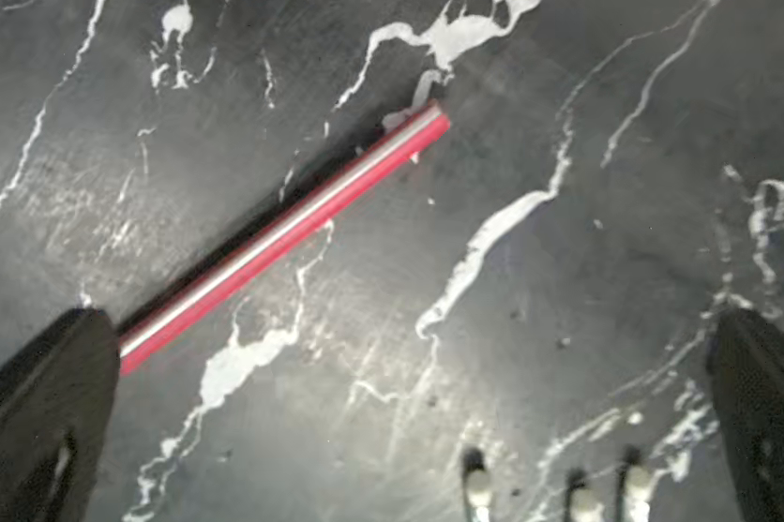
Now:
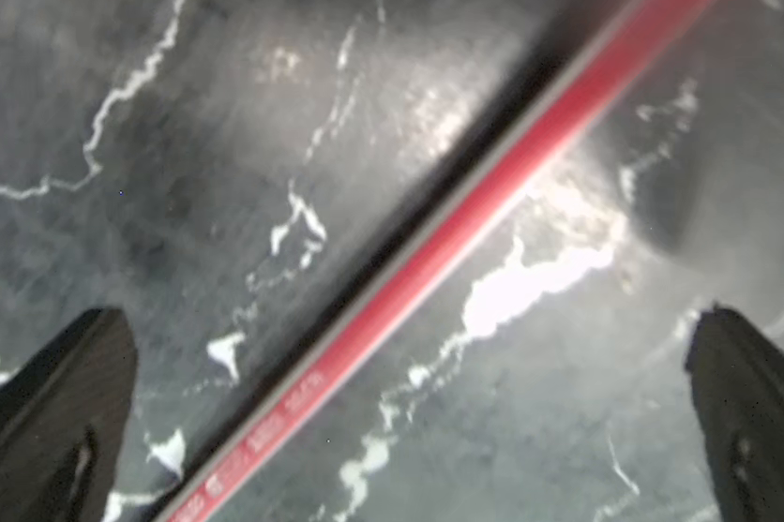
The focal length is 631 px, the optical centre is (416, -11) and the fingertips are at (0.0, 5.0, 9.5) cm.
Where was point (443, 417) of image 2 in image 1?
[188, 488]
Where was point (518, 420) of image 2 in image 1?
[246, 488]
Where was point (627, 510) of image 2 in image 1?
out of view
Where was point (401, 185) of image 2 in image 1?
[157, 283]
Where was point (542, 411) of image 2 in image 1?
[264, 479]
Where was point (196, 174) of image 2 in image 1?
[18, 279]
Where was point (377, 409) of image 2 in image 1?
[136, 483]
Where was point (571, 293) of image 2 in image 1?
[274, 367]
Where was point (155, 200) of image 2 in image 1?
out of view
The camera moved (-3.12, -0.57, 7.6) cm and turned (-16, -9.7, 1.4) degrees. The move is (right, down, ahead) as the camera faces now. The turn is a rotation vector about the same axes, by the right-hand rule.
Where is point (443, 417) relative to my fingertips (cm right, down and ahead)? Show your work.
In image 1: (188, 488)
Lens distortion: small
Corrected for the turn = (188, 488) rotated by (16, 9.7, -1.4) degrees = (336, 239)
Disparity in y = 239 - 417 = -178 px
Pixels from centre = 239 - (-11) = 250 px
Depth = (focal length * move down - pixels from centre * move ahead) / disparity = (631 * (-0.57) - 250 * 7.6) / (-178) = (-359.67 - 1900) / (-178) = -2259.67 / (-178) = 12.7 cm
Right of the camera: about 0.5 cm
Down from the camera: about 8.1 cm
Offset = (right, down, depth) - fingertips = (0.5, 8.1, 12.7) - (0.0, 5.0, 9.5) = (0.5, 3.1, 3.2) cm
Between the fingers? no
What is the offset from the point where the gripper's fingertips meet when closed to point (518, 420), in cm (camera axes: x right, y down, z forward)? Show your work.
In image 1: (246, 488)
Lens distortion: small
Corrected for the turn = (246, 488) rotated by (16, 9.7, -1.4) degrees = (382, 242)
Disparity in y = 242 - 420 = -178 px
Pixels from centre = 242 - (-11) = 253 px
Depth = (focal length * move down - pixels from centre * move ahead) / disparity = (631 * (-0.57) - 253 * 7.6) / (-178) = (-359.67 - 1922.8) / (-178) = -2282.47 / (-178) = 12.8 cm
Right of the camera: about 2.1 cm
Down from the camera: about 8.2 cm
Offset = (right, down, depth) - fingertips = (2.1, 8.2, 12.8) - (0.0, 5.0, 9.5) = (2.1, 3.2, 3.3) cm
Between the fingers? no
